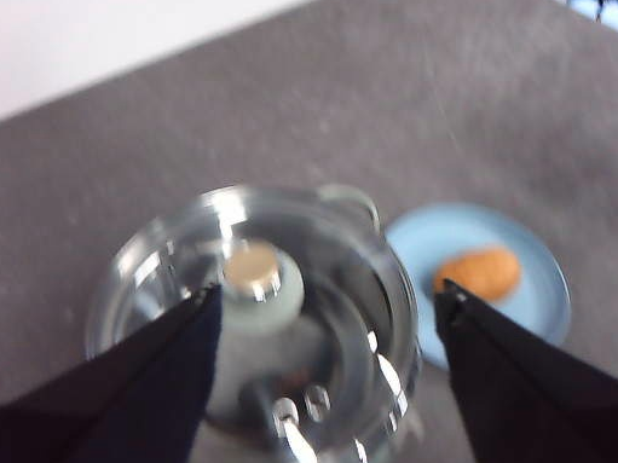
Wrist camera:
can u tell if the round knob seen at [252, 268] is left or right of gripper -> left
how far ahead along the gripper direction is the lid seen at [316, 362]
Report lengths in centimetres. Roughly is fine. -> 23
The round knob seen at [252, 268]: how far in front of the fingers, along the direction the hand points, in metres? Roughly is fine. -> 0.22
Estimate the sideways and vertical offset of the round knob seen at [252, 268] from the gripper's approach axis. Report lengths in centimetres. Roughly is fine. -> 5 to the left and 11 down
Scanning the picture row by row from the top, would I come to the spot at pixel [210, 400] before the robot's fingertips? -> no
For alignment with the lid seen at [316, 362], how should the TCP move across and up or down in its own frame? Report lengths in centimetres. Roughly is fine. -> 1 to the left and 20 down
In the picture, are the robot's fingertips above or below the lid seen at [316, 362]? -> above
